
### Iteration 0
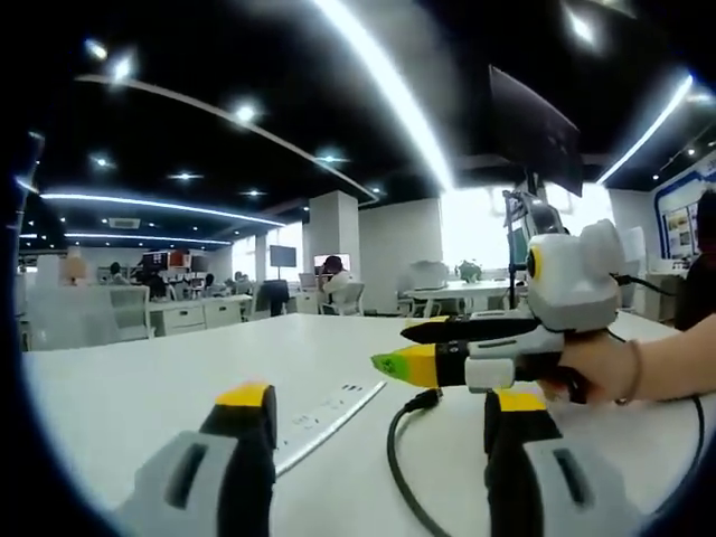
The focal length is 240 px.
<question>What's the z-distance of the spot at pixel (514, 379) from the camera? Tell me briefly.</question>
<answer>The spot at pixel (514, 379) sits about 129 millimetres away.</answer>
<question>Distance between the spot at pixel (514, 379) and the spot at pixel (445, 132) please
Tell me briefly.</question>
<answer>I'd say 3571 millimetres.</answer>
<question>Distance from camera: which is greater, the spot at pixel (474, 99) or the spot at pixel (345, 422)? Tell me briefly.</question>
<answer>The spot at pixel (474, 99) is the more distant one.</answer>

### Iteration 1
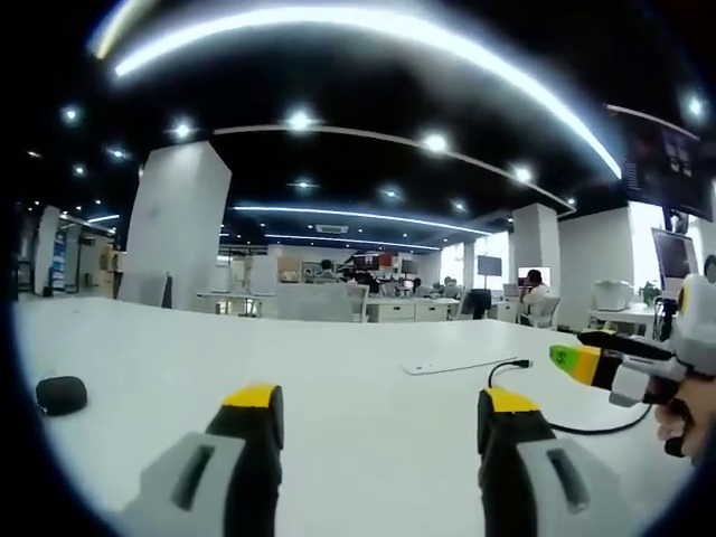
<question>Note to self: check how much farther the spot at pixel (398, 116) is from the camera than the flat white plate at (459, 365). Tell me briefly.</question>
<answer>Around 1926 millimetres deeper.</answer>
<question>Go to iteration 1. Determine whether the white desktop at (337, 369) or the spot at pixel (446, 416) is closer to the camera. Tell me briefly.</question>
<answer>The spot at pixel (446, 416), by the look of it.</answer>
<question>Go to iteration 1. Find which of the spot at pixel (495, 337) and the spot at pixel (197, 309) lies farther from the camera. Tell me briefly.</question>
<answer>The spot at pixel (197, 309) is deeper.</answer>
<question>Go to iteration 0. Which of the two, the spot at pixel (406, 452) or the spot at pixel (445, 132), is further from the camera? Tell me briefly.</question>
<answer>The spot at pixel (445, 132).</answer>
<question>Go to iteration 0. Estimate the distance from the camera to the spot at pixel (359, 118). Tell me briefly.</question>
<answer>Around 2553 millimetres.</answer>
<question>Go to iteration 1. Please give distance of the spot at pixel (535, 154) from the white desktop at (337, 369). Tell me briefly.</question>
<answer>The distance is about 3823 millimetres.</answer>
